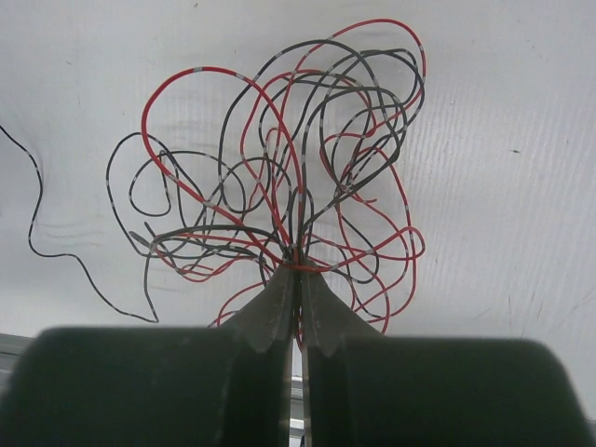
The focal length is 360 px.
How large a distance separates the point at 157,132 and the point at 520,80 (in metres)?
0.233

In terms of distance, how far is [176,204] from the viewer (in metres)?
0.267

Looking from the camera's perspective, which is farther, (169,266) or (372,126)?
(169,266)

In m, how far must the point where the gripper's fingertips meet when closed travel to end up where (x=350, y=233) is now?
0.106

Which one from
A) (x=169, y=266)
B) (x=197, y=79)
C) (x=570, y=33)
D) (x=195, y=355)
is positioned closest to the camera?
(x=195, y=355)

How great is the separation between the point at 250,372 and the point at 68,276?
0.317 m

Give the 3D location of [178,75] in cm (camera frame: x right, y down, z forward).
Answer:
(-8.4, -9.8, 24.3)

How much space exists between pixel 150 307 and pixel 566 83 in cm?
32.3

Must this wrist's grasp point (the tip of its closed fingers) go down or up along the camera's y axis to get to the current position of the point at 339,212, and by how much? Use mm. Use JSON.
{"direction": "up", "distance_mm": 24}

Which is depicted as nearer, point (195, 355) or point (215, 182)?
point (195, 355)

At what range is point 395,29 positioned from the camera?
0.708 ft

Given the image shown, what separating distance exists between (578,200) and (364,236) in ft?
0.429

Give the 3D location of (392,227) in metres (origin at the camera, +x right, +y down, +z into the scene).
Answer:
(0.059, 0.003, 0.245)

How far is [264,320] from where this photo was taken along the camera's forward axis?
0.085 meters

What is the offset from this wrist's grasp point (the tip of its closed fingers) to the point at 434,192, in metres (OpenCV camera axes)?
(0.084, -0.037, 0.086)

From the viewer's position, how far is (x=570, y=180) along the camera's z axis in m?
0.221

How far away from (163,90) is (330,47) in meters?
0.116

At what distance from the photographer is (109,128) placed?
0.262 m

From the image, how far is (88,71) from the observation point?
256 mm

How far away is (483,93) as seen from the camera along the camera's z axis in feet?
0.709

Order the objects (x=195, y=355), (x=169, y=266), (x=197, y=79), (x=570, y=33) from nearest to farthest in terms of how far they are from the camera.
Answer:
(x=195, y=355)
(x=570, y=33)
(x=197, y=79)
(x=169, y=266)

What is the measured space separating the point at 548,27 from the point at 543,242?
0.125m

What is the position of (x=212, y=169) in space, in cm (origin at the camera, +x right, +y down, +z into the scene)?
(-6.4, -3.7, 25.7)

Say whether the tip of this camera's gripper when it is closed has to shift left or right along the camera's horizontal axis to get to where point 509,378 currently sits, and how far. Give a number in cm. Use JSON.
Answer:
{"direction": "right", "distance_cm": 1.9}

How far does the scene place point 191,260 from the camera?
0.907ft

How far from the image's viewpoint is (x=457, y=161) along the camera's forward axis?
0.228 m

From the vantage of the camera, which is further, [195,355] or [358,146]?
[358,146]
